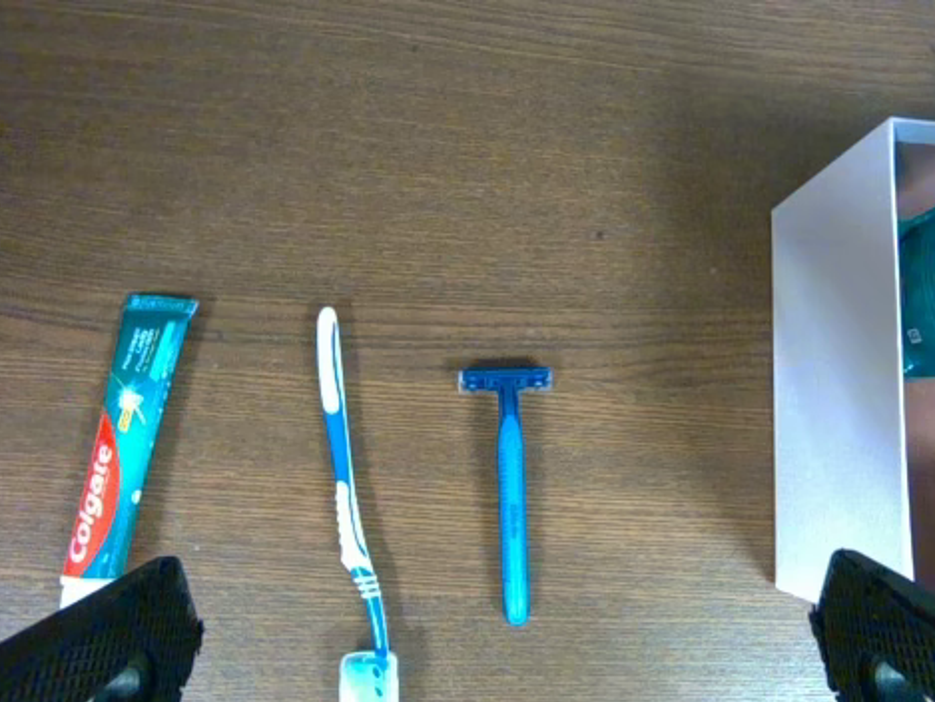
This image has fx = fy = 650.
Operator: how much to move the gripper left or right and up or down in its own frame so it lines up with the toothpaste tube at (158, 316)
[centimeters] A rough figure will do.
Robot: left by 16 centimeters, then down by 4 centimeters
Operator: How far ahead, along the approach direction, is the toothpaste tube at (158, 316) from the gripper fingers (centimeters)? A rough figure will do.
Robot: about 20 centimeters
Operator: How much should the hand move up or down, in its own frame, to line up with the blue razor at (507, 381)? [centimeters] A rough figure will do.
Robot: down by 7 centimeters
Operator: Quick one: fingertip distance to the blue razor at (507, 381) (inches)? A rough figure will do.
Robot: about 8 inches
